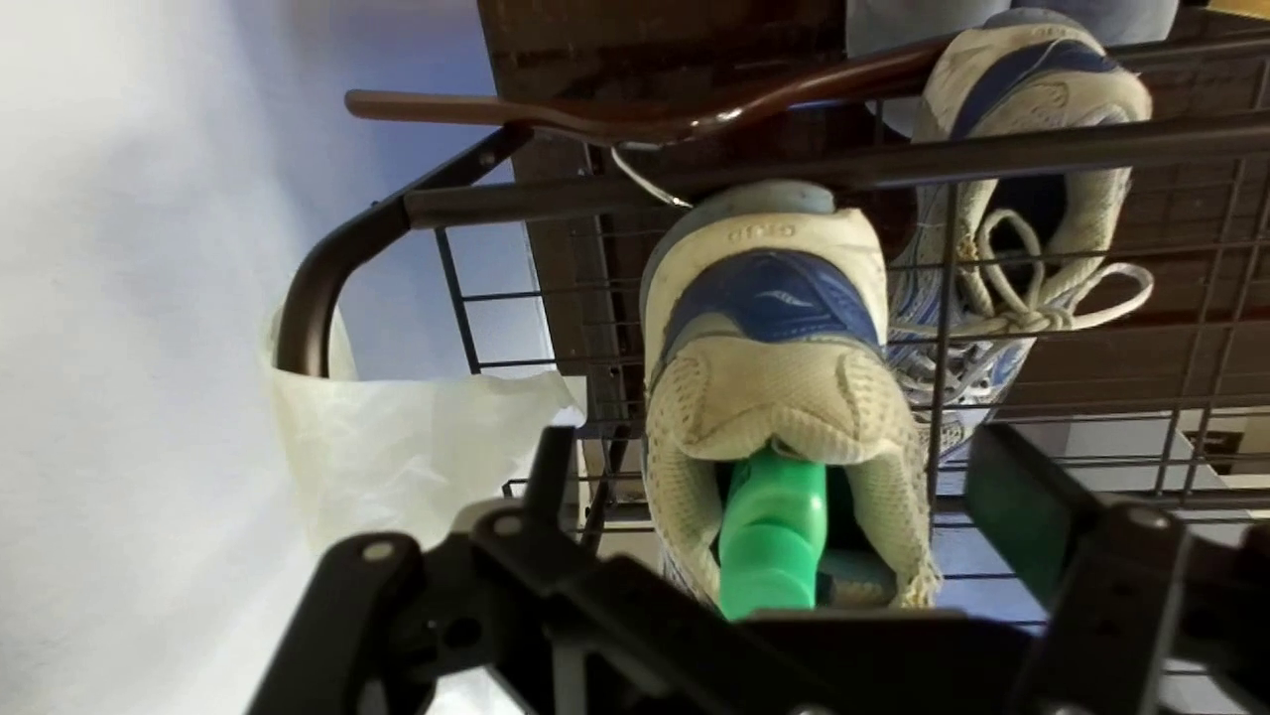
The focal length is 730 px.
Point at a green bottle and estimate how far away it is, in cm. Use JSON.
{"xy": [774, 532], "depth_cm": 17.9}
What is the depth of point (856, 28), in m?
0.477
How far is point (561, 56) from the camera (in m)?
0.544
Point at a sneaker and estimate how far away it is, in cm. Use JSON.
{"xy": [765, 274], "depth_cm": 20.3}
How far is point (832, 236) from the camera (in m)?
0.227
